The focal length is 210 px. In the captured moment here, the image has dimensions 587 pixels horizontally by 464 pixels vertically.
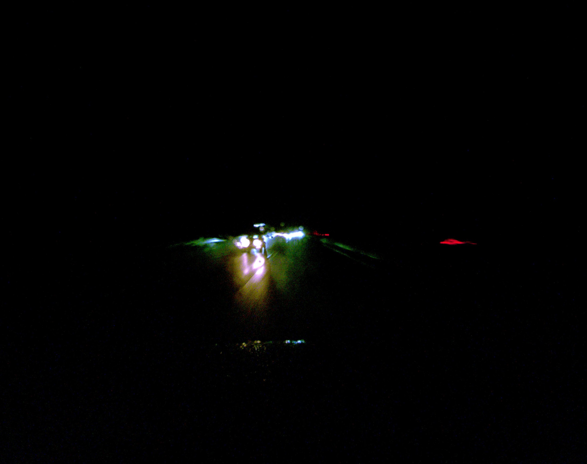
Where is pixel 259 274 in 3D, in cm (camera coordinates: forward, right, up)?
(847, -144, -163)

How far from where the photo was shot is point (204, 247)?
27738 mm

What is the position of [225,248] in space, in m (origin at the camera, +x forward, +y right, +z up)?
(23.97, -8.06, -1.61)

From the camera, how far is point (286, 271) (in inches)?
347

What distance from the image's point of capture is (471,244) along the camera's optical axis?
754 inches

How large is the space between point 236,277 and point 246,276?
0.38 metres

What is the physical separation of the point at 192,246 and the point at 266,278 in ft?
68.8

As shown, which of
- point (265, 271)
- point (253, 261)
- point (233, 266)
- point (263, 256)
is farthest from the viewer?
point (263, 256)

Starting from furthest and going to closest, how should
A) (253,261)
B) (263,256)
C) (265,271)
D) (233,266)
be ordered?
(263,256) → (253,261) → (233,266) → (265,271)

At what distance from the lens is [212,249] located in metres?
22.9

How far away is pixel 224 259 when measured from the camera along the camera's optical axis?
1354 centimetres

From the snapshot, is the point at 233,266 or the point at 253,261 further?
the point at 253,261

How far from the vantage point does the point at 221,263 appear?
11890mm

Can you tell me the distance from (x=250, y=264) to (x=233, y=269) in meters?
1.42

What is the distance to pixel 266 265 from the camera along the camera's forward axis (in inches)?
419

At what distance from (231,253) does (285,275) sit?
33.8 ft

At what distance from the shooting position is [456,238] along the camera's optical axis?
43.6 m

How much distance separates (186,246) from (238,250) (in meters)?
11.3

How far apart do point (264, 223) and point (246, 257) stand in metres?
29.2

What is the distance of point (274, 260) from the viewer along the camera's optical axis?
12.5m

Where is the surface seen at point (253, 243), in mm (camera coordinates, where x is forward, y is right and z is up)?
(18192, -3610, -795)

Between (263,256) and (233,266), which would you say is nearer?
(233,266)

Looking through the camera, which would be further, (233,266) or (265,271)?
(233,266)
